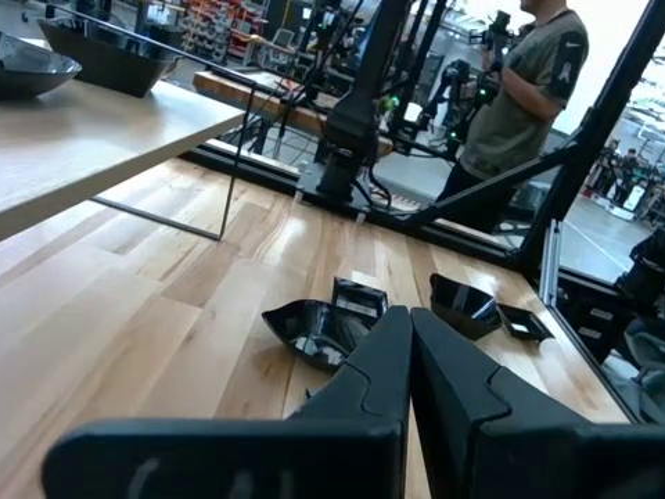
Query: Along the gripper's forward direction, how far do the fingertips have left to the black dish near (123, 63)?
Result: Something like 0.268 m.
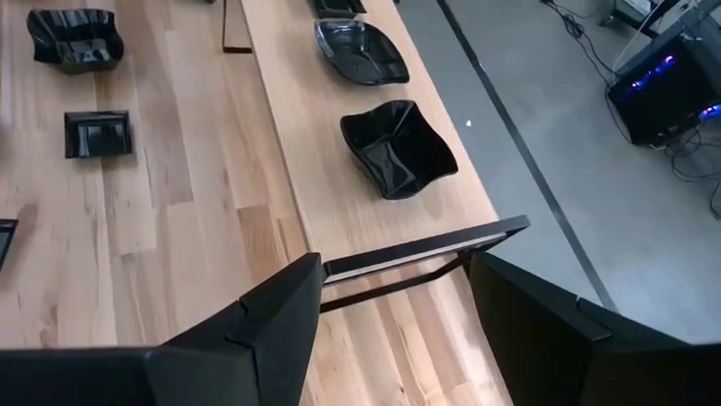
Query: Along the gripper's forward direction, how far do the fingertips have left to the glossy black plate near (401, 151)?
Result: Something like 0.244 m.
